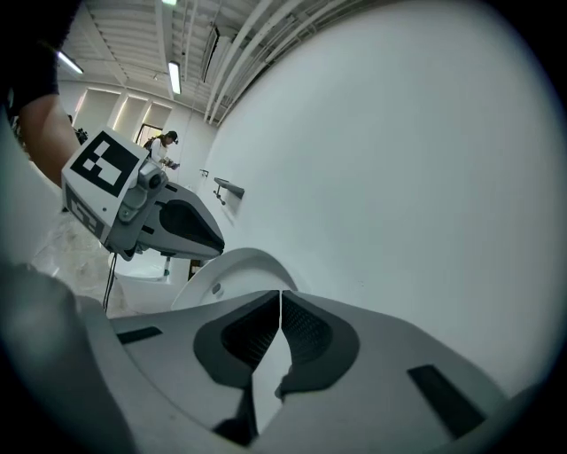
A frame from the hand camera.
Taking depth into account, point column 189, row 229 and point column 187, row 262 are 75.4 centimetres apart.
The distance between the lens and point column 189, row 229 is 16.4 centimetres.
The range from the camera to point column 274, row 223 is 38.4 centimetres.
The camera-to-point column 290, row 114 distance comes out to 44.7 centimetres.
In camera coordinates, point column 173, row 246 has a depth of 11.9 centimetres.
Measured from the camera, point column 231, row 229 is 62.8 centimetres away.
